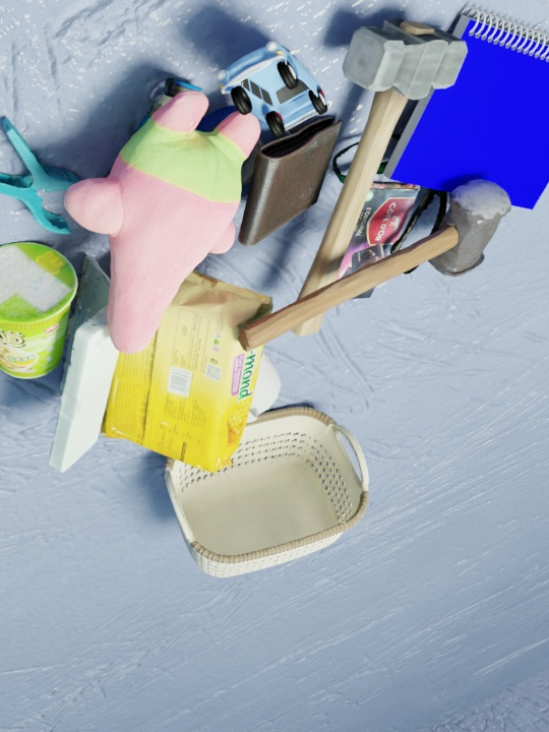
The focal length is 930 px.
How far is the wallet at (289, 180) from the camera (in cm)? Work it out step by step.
Edge pixels: (337, 119), (241, 243)
True size ~ 15.0 cm
Size in the image = sqrt((337 - 241)**2 + (243 - 119)**2) = 157 px
Depth = focal length * true size / size in the image = 930 * 15.0 / 157 = 88.9 cm
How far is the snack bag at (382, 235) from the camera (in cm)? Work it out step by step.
Edge pixels: (393, 181), (342, 277)
True size ~ 11.9 cm
Size in the image = sqrt((393 - 342)**2 + (277 - 181)**2) = 109 px
Depth = focal length * true size / size in the image = 930 * 11.9 / 109 = 101.5 cm
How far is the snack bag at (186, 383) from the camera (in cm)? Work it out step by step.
Edge pixels: (220, 280), (162, 455)
True size ~ 19.1 cm
Size in the image = sqrt((220 - 162)**2 + (455 - 280)**2) = 184 px
Depth = focal length * true size / size in the image = 930 * 19.1 / 184 = 96.5 cm
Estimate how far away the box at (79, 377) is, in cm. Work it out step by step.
Edge pixels: (92, 257), (62, 472)
True size ~ 21.8 cm
Size in the image = sqrt((92 - 62)**2 + (472 - 257)**2) = 217 px
Depth = focal length * true size / size in the image = 930 * 21.8 / 217 = 93.4 cm
